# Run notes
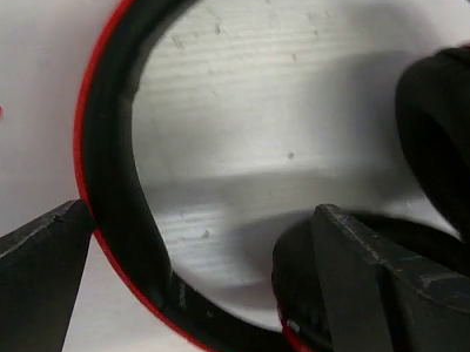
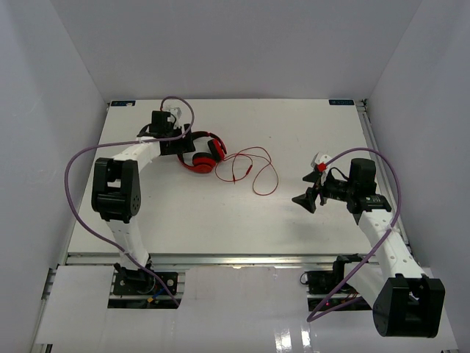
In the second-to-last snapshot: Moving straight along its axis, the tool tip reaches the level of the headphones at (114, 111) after 0.04 m.
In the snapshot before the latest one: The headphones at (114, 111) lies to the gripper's left.
